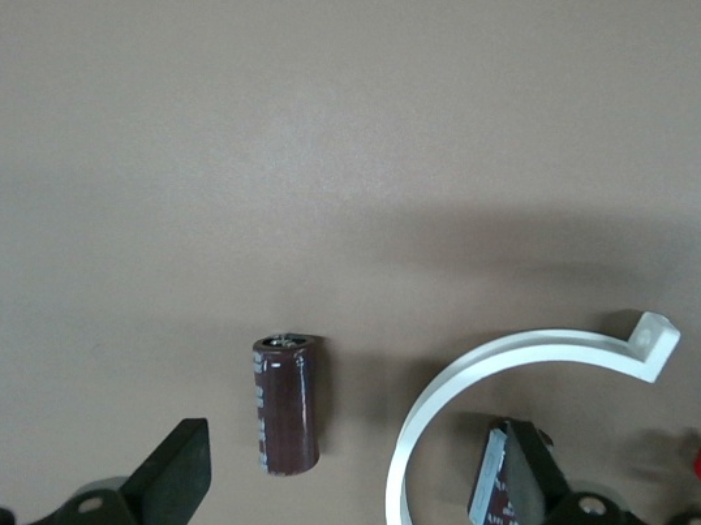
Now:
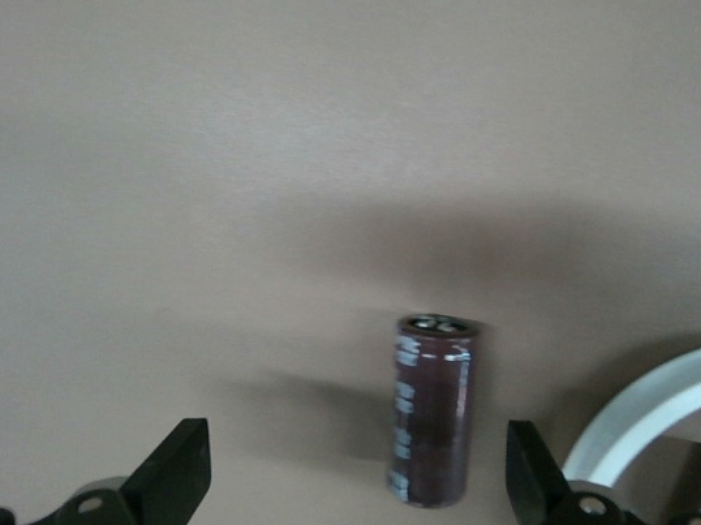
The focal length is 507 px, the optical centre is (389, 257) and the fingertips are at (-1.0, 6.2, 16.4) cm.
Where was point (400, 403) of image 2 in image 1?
[257, 400]
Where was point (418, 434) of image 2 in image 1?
[269, 422]
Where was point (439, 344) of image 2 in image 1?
[282, 356]
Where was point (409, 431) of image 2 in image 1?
[263, 420]
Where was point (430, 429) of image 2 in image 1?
[278, 417]
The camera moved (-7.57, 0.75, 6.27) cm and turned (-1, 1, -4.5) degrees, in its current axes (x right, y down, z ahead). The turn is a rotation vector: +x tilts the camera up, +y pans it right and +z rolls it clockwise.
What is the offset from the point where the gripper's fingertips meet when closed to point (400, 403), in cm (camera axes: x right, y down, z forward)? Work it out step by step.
Same point in image 1: (257, 400)
Lens distortion: small
With the camera's turn undone = (257, 400) rotated by (1, -1, 4.5) degrees = (238, 380)
Parallax in x = 238 - 400 = -162 px
Pixels from centre = 238 - 389 = -151 px
Depth = (focal length × move right - pixels from centre × move ahead) / parallax = (507 × (-7.57) - (-151) × 6.27) / (-162) = (-3837.99 - (-946.77)) / (-162) = -2891.22 / (-162) = 17.8 cm
Right of the camera = (x - centre x) × depth / focal length = (400 - 389) × 17.8 / 507 = 0.4 cm
Down from the camera = (y - centre y) × depth / focal length = (403 - 257) × 17.8 / 507 = 5.1 cm
From the fingertips = (right, down, depth) - fingertips = (0.4, 5.1, 17.8) - (-1.0, 6.2, 16.4) = (1.4, -1.1, 1.4) cm
Between the fingers? maybe
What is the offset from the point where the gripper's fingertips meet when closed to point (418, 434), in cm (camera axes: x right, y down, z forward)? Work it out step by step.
Same point in image 1: (269, 422)
Lens distortion: small
With the camera's turn undone = (269, 422) rotated by (1, -1, 4.5) degrees = (248, 403)
Parallax in x = 248 - 418 = -170 px
Pixels from centre = 248 - 389 = -141 px
Depth = (focal length × move right - pixels from centre × move ahead) / parallax = (507 × (-7.57) - (-141) × 6.27) / (-170) = (-3837.99 - (-884.07)) / (-170) = -2953.92 / (-170) = 17.4 cm
Right of the camera = (x - centre x) × depth / focal length = (418 - 389) × 17.4 / 507 = 1.0 cm
Down from the camera = (y - centre y) × depth / focal length = (434 - 257) × 17.4 / 507 = 6.1 cm
From the fingertips = (right, down, depth) - fingertips = (1.0, 6.1, 17.4) - (-1.0, 6.2, 16.4) = (2.0, -0.1, 1.0) cm
Between the fingers? maybe
